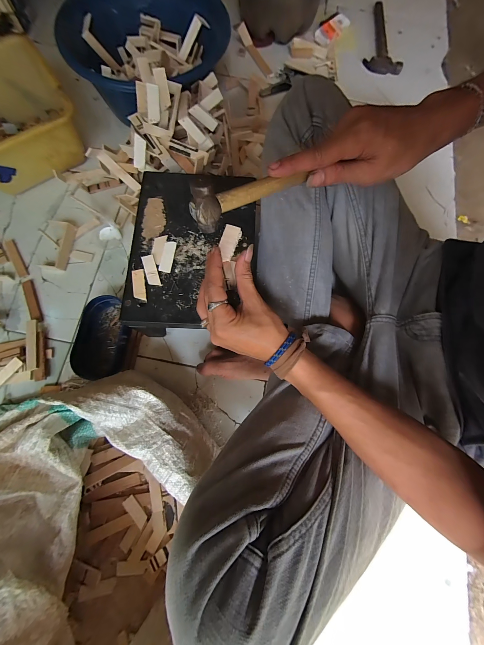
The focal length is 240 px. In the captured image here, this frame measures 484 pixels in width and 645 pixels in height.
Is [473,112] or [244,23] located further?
[244,23]

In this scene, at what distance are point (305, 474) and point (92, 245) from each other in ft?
1.904

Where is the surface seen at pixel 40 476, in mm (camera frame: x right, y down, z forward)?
(-281, 215, 338)

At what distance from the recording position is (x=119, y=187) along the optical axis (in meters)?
0.557

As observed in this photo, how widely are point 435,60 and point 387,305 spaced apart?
0.924 metres

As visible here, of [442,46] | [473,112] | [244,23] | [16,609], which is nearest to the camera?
[473,112]

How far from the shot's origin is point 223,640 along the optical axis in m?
0.159

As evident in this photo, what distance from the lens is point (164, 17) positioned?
1.914 feet

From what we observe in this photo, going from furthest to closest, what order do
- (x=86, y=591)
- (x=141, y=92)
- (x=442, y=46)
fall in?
(x=442, y=46)
(x=141, y=92)
(x=86, y=591)

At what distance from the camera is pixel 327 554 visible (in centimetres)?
20.8

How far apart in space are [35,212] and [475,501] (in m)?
0.847

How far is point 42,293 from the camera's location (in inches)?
19.92

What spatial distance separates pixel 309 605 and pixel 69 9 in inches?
41.70

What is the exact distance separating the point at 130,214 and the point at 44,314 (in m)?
0.275

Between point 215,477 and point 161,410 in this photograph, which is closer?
point 215,477

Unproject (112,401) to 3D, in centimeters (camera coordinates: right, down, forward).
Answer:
(-17.8, 10.9, 33.4)

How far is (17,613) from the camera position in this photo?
0.260m

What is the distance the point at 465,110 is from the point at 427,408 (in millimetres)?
330

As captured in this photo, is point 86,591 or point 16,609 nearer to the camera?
point 16,609

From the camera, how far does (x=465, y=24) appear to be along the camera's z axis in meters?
1.051

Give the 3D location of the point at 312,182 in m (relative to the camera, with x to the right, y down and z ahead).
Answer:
(0.074, -0.146, 0.251)

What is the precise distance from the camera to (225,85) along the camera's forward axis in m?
0.647

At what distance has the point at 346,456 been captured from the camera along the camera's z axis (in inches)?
10.65
